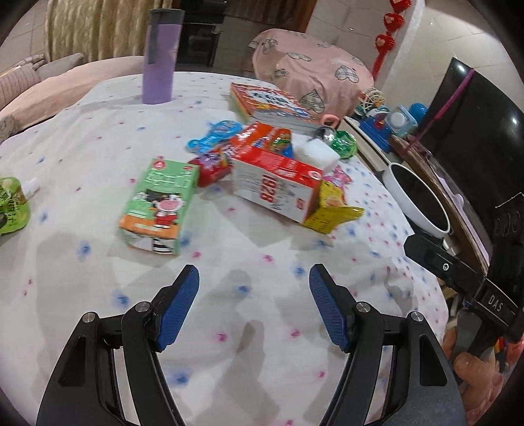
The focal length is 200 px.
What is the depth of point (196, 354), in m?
0.109
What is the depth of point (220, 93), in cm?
40.4
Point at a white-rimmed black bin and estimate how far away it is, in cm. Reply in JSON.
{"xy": [418, 200], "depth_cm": 38.6}
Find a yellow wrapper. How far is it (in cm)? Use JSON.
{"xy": [331, 208], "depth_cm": 18.1}
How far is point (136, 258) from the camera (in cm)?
14.1
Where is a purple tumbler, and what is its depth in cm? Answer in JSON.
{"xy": [160, 56], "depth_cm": 23.8}
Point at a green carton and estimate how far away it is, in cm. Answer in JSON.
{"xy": [160, 205], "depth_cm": 14.6}
